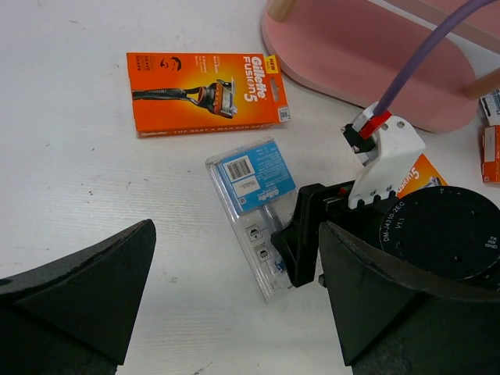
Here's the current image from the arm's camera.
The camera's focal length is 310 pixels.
If the gripper heads right from where it is now, is it moving away from the orange Gillette pack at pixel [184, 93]? (Y/N)
Answer:
Y.
In which direction, left or right, would the pink shelf board at pixel [344, 48] need to slide to be horizontally centred in this wrist-camera image?
Answer:
Left.
Is it true that advancing the gripper 0.3 metres would make its fingertips undershoot the orange Gillette pack? (Y/N)
Answer:
N.
